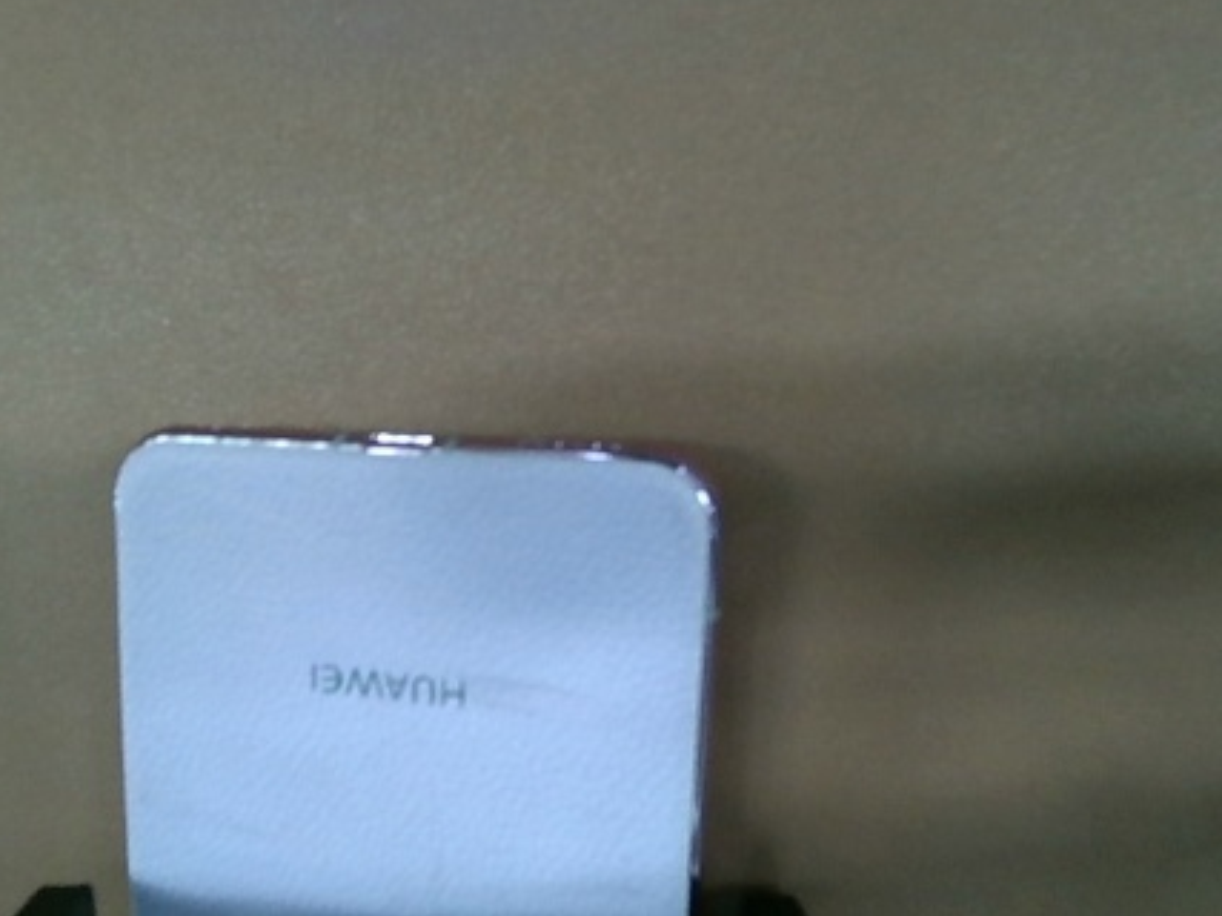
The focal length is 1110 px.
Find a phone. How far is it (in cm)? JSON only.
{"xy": [410, 745], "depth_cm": 13.5}
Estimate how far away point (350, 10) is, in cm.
13.8
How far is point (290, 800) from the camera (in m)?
0.14
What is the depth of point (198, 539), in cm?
13.6
